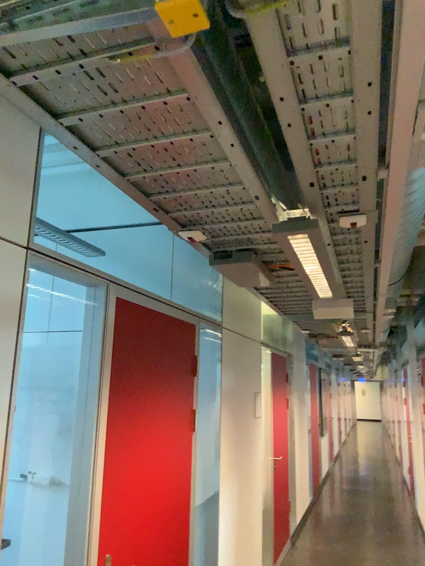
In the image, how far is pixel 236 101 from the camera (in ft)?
4.84

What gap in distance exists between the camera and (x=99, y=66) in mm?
869

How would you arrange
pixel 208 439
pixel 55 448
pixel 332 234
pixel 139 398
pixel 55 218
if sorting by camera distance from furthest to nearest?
pixel 55 218 > pixel 55 448 > pixel 208 439 > pixel 139 398 > pixel 332 234

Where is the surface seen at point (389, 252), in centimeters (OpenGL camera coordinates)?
(73, 10, -193)

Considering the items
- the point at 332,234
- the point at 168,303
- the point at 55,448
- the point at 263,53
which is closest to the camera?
the point at 263,53

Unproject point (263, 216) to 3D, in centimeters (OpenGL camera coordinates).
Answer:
(18, 21, -161)

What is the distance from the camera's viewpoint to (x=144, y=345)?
210cm

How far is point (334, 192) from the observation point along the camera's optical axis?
1401mm

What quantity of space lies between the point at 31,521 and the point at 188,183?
3102 millimetres

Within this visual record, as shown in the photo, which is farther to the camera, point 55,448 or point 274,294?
point 55,448

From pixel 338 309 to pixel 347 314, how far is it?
13cm

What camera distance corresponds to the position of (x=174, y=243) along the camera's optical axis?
3.53 m

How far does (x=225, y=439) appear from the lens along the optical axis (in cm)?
324

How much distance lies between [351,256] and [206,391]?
1.36m

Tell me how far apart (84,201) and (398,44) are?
3.28 meters

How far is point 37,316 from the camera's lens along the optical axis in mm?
3660

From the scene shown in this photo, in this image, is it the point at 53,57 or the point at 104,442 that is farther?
the point at 104,442

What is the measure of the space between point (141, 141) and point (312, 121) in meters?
0.40

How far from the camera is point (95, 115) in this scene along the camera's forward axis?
102 centimetres

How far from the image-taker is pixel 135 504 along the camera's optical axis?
193 centimetres

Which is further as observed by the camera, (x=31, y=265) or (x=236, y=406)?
(x=236, y=406)

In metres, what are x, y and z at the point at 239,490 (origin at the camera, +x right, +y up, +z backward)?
(0.20, -1.59, -3.49)

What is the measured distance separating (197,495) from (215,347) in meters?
0.91
